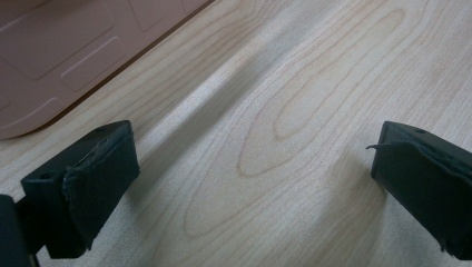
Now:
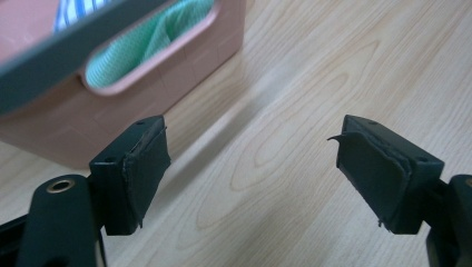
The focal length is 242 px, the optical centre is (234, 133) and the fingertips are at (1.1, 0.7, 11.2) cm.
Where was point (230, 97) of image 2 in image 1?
[236, 38]
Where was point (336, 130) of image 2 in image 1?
[394, 88]
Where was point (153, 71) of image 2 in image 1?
out of view
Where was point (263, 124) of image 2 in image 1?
[285, 77]
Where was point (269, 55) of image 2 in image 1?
out of view
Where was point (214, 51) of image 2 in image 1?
out of view
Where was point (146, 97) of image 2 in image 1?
[99, 20]
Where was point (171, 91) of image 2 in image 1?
[145, 21]
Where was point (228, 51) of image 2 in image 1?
out of view
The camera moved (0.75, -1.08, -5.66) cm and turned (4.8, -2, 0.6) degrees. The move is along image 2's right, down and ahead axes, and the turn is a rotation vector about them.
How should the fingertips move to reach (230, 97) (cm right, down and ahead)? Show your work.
In image 1: (236, 38)
Lens distortion: small
Corrected for the turn = (236, 38) rotated by (-4.8, 2, -0.6) degrees = (243, 61)
Parallax in y = 61 - 97 = -36 px
Pixels from centre = 61 - 133 = -72 px
Depth = (focal length * move down - pixels from centre * move ahead) / parallax = (242 * (-1.08) - (-72) * (-5.66)) / (-36) = (-261.36 - 407.52) / (-36) = -668.88 / (-36) = 18.6 cm
Right of the camera = (x - centre x) * depth / focal length = (230 - 234) * 18.6 / 242 = -0.3 cm
Down from the camera = (y - centre y) * depth / focal length = (97 - 133) * 18.6 / 242 = -2.8 cm
Offset = (right, down, depth) - fingertips = (-0.3, -2.8, 18.6) - (1.1, 0.7, 11.2) = (-1.4, -3.5, 7.4) cm
Between the fingers? no
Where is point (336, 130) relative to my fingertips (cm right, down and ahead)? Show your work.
In image 1: (394, 88)
Lens distortion: small
Corrected for the turn = (394, 88) rotated by (-4.8, 2, -0.6) degrees = (404, 106)
Parallax in x = 404 - 336 = 68 px
Pixels from centre = 404 - 234 = 170 px
Depth = (focal length * move right - pixels from centre * move ahead) / parallax = (242 * 0.75 - 170 * (-5.66)) / 68 = (181.5 - (-962.2)) / 68 = 1143.7 / 68 = 16.8 cm
Right of the camera = (x - centre x) * depth / focal length = (336 - 234) * 16.8 / 242 = 7.1 cm
Down from the camera = (y - centre y) * depth / focal length = (130 - 133) * 16.8 / 242 = -0.2 cm
Offset = (right, down, depth) - fingertips = (7.1, -0.2, 16.8) - (1.1, 0.7, 11.2) = (6.0, -0.9, 5.6) cm
Between the fingers? no
